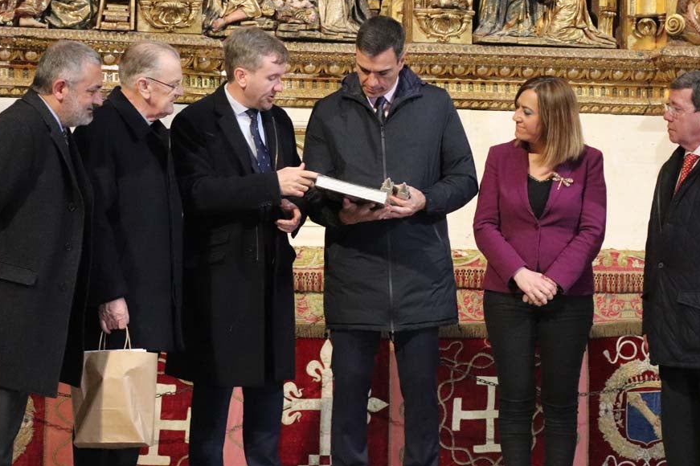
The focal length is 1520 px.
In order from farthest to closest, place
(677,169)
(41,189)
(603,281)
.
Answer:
(603,281)
(677,169)
(41,189)

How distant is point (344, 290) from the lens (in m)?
5.40

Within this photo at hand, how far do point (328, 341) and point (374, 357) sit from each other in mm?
833

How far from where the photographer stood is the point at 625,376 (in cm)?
686

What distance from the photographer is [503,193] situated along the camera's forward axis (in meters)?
5.59

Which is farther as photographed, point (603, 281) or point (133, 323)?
point (603, 281)

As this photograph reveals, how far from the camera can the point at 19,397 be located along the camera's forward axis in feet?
15.5

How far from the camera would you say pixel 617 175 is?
7.47 m

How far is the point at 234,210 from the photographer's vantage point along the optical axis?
17.2 feet

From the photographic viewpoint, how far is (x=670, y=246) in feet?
18.0

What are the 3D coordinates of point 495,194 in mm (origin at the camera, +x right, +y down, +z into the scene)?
(540, -145, 5631)

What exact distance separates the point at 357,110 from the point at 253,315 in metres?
0.83

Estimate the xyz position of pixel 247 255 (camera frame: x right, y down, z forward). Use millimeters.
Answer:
(-361, 78, 5340)

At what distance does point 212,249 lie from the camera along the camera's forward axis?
534 cm

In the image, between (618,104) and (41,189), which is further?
(618,104)

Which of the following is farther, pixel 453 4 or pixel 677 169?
pixel 453 4

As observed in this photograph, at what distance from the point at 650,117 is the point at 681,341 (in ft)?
7.83

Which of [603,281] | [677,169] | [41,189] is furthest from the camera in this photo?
[603,281]

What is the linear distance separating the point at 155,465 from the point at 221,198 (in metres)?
1.68

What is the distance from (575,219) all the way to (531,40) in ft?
6.86

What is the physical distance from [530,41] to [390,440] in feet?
7.03

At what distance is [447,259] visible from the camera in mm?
5480

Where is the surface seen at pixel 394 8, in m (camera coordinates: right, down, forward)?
(0.22, -1.11, 7.54)
